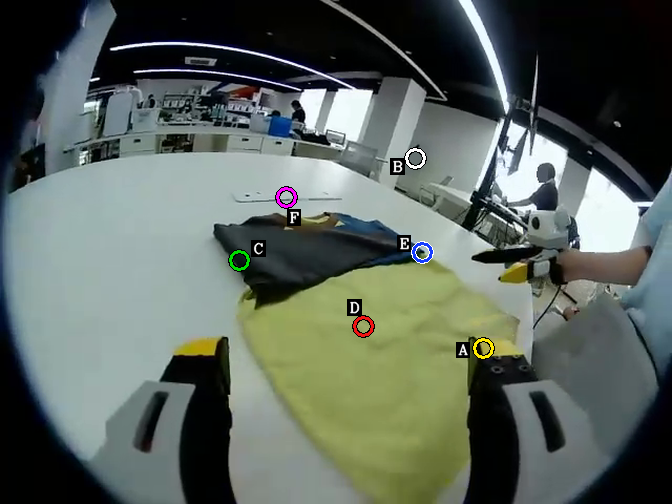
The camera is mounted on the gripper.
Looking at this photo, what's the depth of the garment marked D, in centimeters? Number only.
21.8
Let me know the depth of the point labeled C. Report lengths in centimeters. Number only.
23.4
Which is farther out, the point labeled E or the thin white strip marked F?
thin white strip marked F
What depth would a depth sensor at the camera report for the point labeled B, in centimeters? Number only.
483.7
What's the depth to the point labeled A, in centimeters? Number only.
8.2
